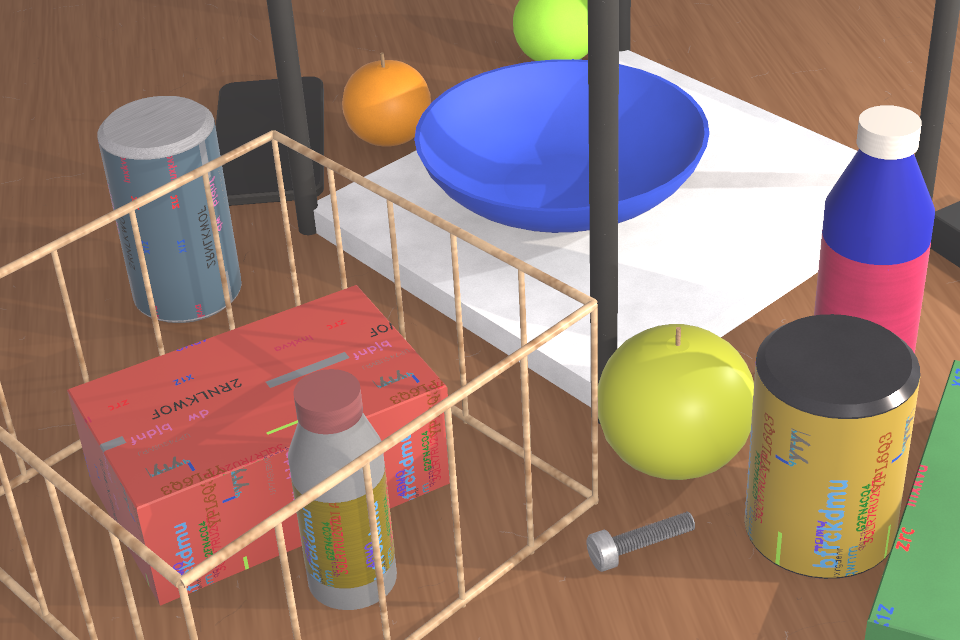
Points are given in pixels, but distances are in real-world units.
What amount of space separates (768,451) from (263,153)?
1.588 ft

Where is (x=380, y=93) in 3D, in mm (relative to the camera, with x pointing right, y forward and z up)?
(-66, 1083, 151)

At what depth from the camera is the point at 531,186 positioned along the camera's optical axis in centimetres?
103.2

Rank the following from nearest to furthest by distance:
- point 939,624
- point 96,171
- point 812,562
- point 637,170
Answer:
1. point 939,624
2. point 812,562
3. point 637,170
4. point 96,171

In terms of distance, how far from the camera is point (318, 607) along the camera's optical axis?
2.570 ft

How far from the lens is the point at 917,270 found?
824 mm

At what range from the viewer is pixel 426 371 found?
81.8 centimetres

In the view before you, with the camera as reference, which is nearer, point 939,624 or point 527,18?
point 939,624

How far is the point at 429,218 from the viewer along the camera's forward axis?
816 mm

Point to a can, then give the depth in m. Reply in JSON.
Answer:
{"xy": [829, 444], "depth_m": 0.726}

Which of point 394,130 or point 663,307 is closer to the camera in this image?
point 663,307

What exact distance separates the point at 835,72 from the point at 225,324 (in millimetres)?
492

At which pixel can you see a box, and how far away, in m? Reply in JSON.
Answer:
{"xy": [234, 425], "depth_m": 0.792}

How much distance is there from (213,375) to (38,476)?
123 millimetres

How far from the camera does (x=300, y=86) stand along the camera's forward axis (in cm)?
97.8

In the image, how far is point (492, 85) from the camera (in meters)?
1.072

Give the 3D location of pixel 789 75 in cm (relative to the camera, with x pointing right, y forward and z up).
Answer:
(22.4, 117.3, 17.7)

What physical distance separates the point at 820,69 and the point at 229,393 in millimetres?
566

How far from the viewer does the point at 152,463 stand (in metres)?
0.773
